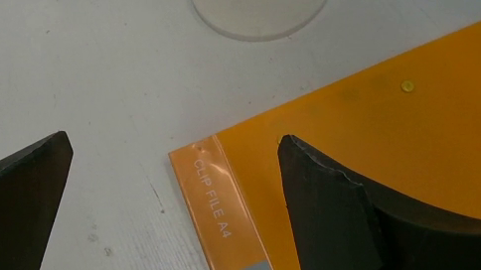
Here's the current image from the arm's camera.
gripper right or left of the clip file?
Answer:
Left.
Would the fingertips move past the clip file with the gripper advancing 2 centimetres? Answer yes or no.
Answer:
No.
